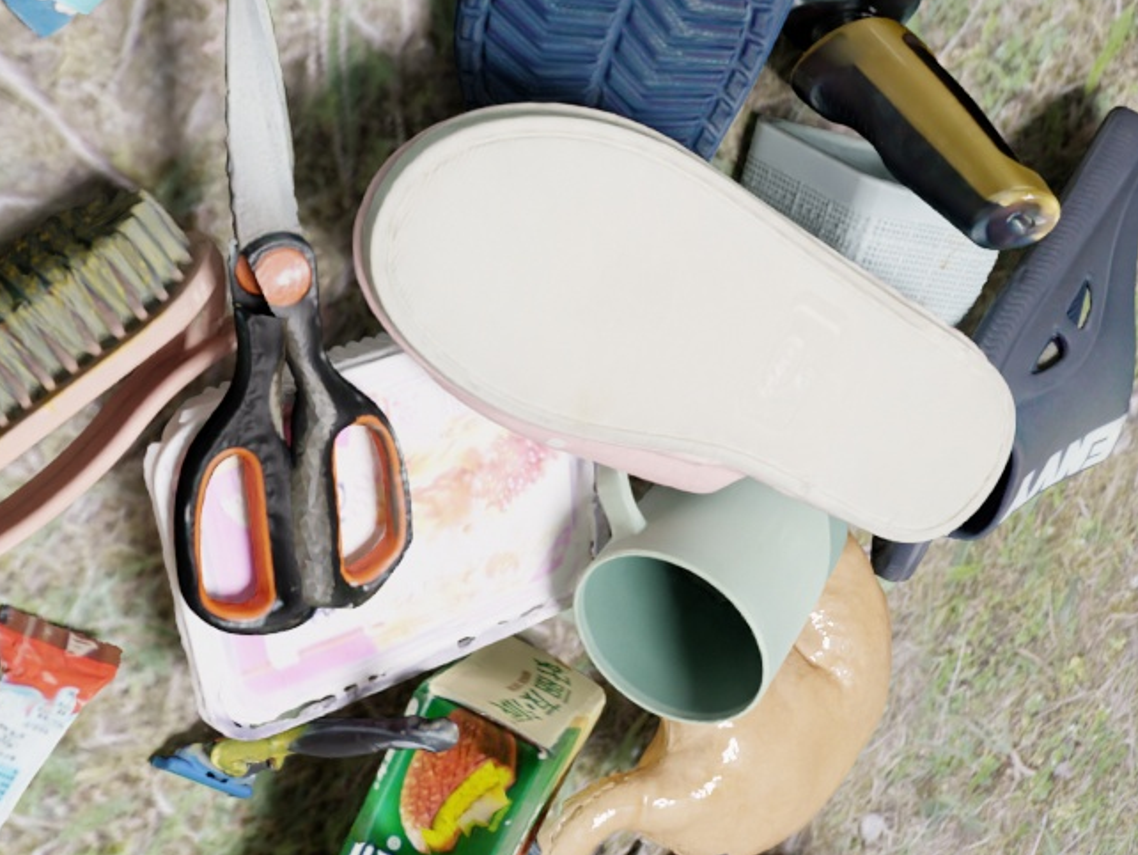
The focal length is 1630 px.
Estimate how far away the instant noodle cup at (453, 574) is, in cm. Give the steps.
Endpoints: (172, 607), (594, 469)
Real span ~ 16.7 cm
Span in the image = sqrt((594 - 172)**2 + (607 - 469)**2) = 444 px
Distance = focal length * real span / span in the image = 1630 * 16.7 / 444 = 61.3 cm
